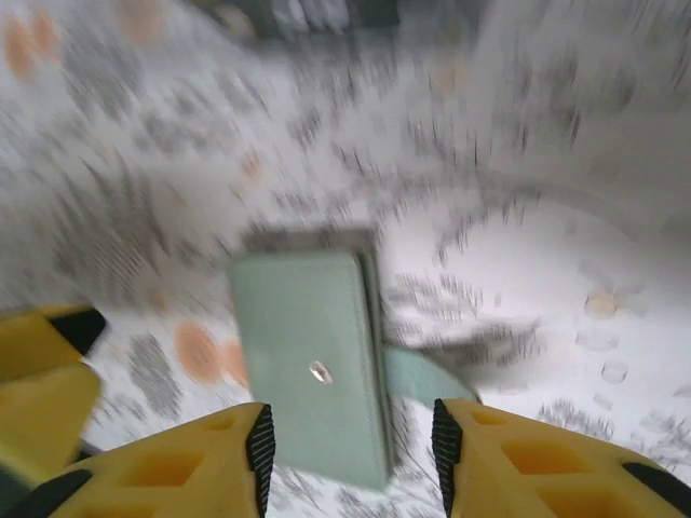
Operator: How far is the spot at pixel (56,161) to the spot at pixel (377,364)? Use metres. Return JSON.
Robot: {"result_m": 0.274}
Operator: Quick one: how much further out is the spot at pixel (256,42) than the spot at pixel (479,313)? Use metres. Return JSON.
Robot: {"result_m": 0.027}
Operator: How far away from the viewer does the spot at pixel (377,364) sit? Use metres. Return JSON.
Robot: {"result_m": 0.174}
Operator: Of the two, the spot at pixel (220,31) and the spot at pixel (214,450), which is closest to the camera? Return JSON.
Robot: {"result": "spot at pixel (214,450)"}
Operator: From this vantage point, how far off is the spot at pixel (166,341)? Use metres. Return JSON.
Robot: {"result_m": 0.269}
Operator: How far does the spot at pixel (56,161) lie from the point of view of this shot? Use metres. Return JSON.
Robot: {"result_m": 0.295}
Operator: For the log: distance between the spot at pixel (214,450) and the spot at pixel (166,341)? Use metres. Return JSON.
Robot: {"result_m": 0.222}
